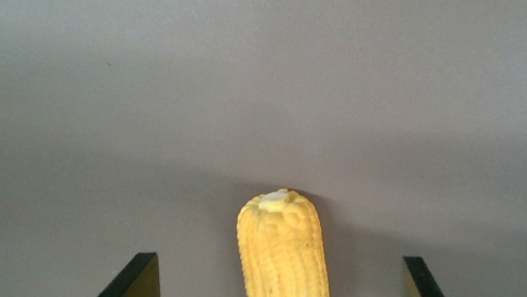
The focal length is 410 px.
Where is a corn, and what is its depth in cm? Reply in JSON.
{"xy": [278, 224], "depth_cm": 23.4}
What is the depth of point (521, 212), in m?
0.256
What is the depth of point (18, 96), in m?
0.282
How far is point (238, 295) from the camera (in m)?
0.285
